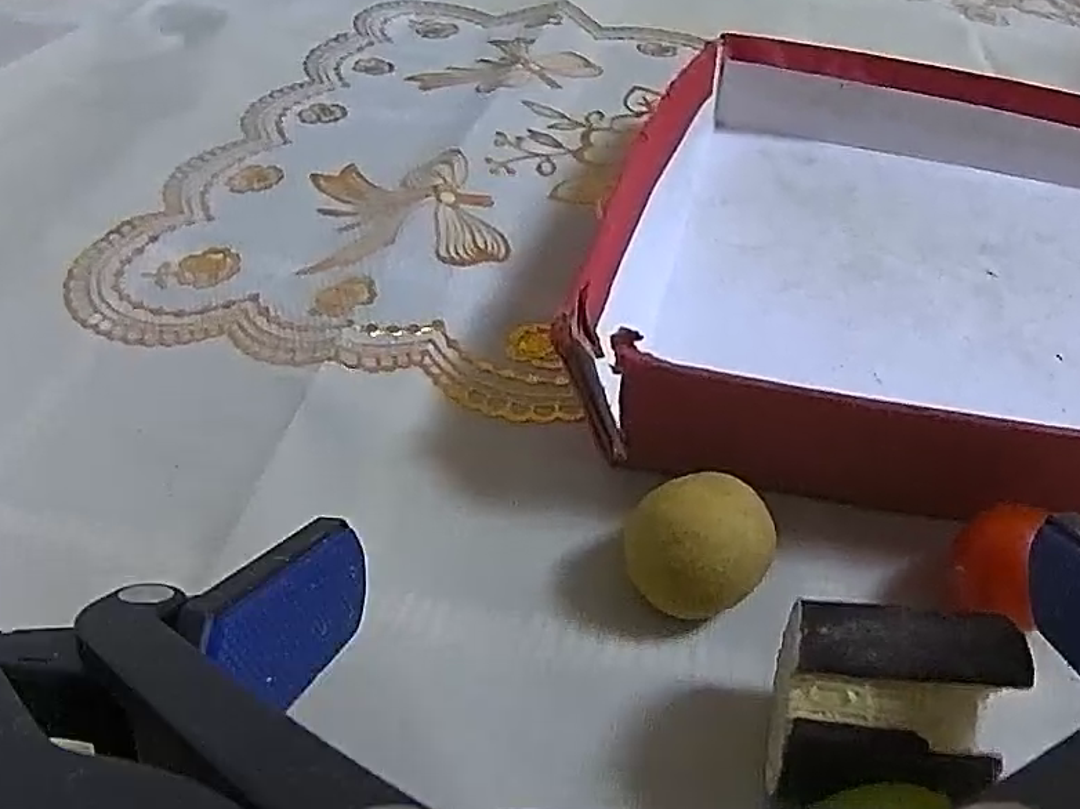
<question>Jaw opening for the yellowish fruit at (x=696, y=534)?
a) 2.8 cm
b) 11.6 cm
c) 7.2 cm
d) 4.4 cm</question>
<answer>a</answer>
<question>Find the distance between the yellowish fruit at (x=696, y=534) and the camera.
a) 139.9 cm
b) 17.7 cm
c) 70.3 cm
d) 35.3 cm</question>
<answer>b</answer>
